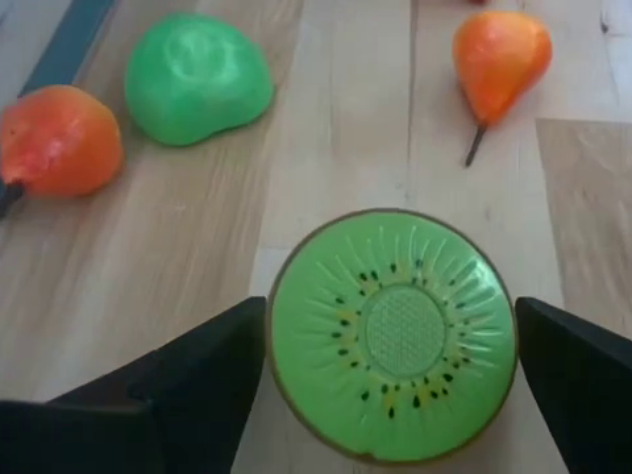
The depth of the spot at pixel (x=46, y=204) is 13.9 cm.
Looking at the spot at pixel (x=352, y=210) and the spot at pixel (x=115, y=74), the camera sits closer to the spot at pixel (x=352, y=210).
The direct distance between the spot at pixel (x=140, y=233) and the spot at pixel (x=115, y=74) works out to 7.1 cm.
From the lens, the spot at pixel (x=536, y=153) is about 13.2 cm away.
